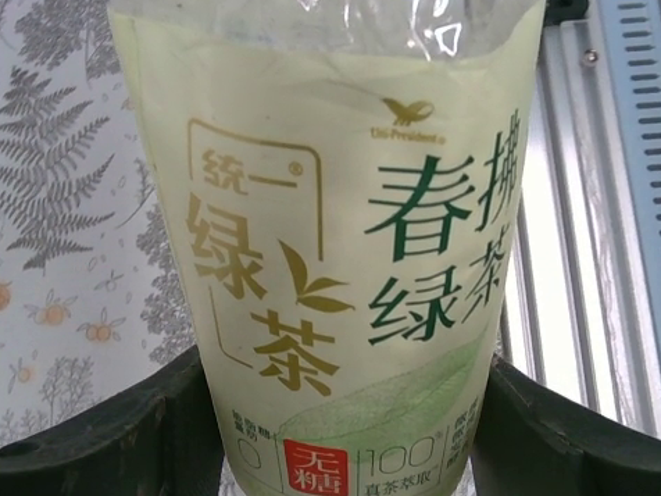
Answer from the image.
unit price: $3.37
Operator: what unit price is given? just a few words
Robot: $3.37
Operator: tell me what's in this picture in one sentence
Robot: a bottle of uni-president green tea with a pale yellow label is held up close between dark gripper fingers, with a plant-patterned surface and a metal rail behind it.
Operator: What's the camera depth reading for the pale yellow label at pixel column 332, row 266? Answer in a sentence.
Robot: The range from the camera to the pale yellow label at pixel column 332, row 266 is 71 millimeters.
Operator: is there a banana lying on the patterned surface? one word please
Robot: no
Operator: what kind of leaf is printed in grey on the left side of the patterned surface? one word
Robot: fern
